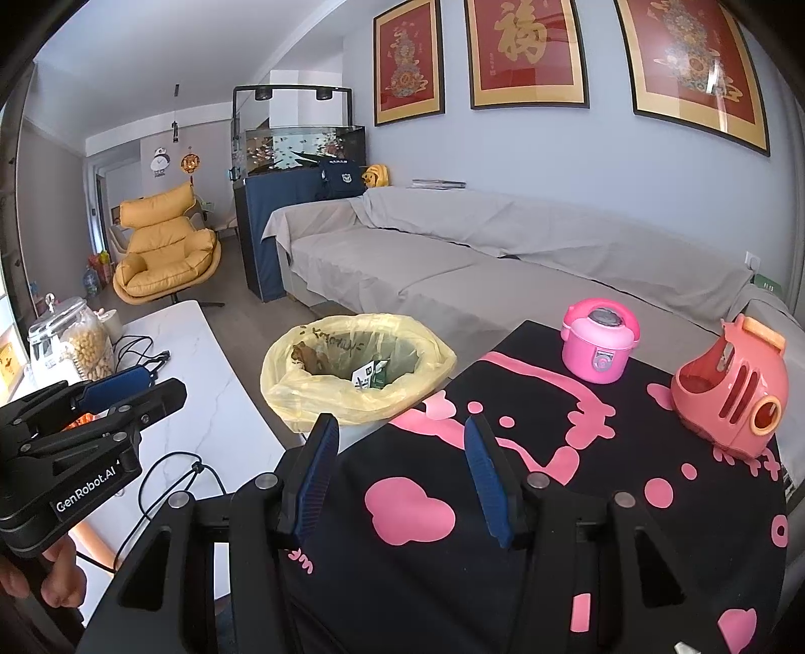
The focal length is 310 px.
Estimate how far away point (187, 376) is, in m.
0.608
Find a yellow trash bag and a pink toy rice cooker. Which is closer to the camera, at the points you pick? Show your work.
Yellow trash bag: at (339, 348), depth: about 54.3 cm
Pink toy rice cooker: at (599, 330), depth: about 36.6 cm
Depths: 36.6 < 54.3
Closer to the camera: pink toy rice cooker
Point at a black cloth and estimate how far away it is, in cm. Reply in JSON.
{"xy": [448, 593], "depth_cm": 18.3}
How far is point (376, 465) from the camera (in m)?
0.304
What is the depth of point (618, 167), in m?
0.948
